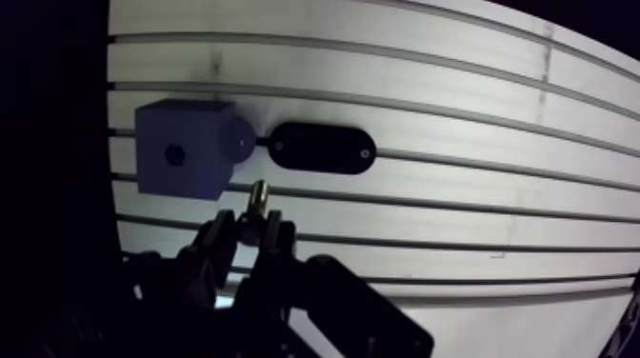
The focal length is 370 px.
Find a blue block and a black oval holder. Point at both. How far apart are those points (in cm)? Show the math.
Blue block: pixel (194, 138), depth ≈ 27.9 cm
Black oval holder: pixel (311, 147), depth ≈ 34.3 cm
Offset in the image plane ≈ 9.3 cm
Depth offset = 34.3 - 27.9 = 6.4 cm
Straight-line distance = sqrt(offset in the image plane^2 + depth offset^2) = sqrt(9.3^2 + 6.4^2) = 11.3 cm
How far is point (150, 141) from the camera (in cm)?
27.9
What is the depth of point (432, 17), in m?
0.31
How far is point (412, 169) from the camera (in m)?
0.37
